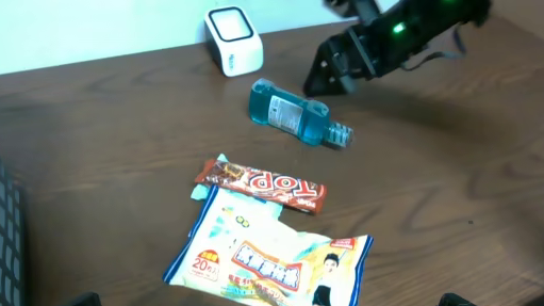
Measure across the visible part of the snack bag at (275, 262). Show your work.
Actual span: about 21.1 cm
Edge pixels: (193, 227), (357, 297)
Span in the image = sqrt((357 - 193)^2 + (297 - 227)^2) = 178 px
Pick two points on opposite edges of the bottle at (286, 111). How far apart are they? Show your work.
Actual span: about 18.0 cm
Edge pixels: (250, 96), (351, 139)
Span in the image = sqrt((351 - 250)^2 + (139 - 96)^2) = 110 px
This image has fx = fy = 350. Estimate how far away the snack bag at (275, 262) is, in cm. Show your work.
Distance from the camera = focal length * actual span / span in the image = 350 * 21.1 / 178 = 41.5 cm
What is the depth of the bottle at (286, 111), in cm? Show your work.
Distance from the camera = focal length * actual span / span in the image = 350 * 18.0 / 110 = 57.3 cm
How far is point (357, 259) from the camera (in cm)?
39.9
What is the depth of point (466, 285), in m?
0.44
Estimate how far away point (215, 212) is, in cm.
43.2
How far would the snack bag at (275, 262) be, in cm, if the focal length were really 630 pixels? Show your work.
Distance from the camera = focal length * actual span / span in the image = 630 * 21.1 / 178 = 74.7 cm
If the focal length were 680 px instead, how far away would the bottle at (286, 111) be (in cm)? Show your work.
Distance from the camera = focal length * actual span / span in the image = 680 * 18.0 / 110 = 111.3 cm
